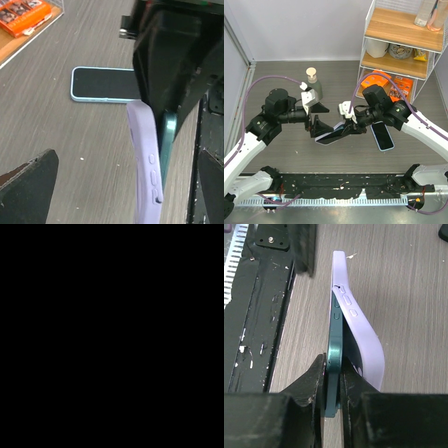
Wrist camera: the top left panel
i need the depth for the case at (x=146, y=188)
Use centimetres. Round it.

18 centimetres

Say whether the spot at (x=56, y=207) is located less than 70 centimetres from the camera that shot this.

Yes

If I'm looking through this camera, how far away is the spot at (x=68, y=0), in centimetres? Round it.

63 centimetres

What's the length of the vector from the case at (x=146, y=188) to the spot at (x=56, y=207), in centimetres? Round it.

26 centimetres

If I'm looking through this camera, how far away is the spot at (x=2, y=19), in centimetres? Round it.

53 centimetres

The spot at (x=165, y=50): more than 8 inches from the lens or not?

No

